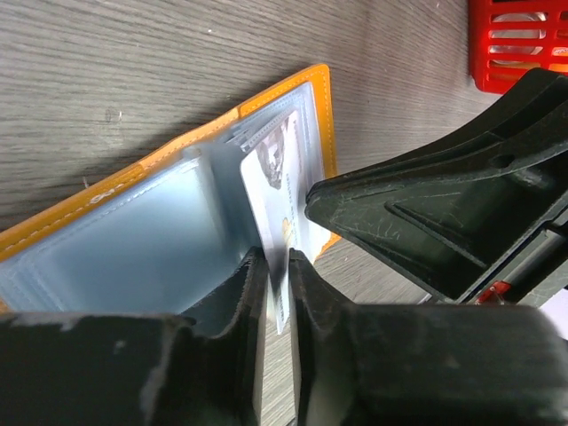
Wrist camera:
I'd like the distance from the camera to pixel (281, 404).
(A) 22 centimeters
(B) 75 centimeters
(C) 41 centimeters
Answer: A
Which of these two is further from the camera: pixel (438, 256), pixel (147, 201)?
(A) pixel (438, 256)
(B) pixel (147, 201)
Answer: A
How far is pixel (339, 186) from where the picture was taken?
(A) 10 centimeters
(B) 16 centimeters
Answer: B
Checking: how far is pixel (145, 97) from my camera right now?
(A) 5 centimeters
(B) 11 centimeters
Answer: B
What's the depth to pixel (213, 221)?
(A) 6 centimeters
(B) 13 centimeters
(C) 3 centimeters
(D) 30 centimeters
Answer: B
What is the depth value of pixel (548, 259)?
(A) 14 centimeters
(B) 25 centimeters
(C) 43 centimeters
(D) 8 centimeters
Answer: A
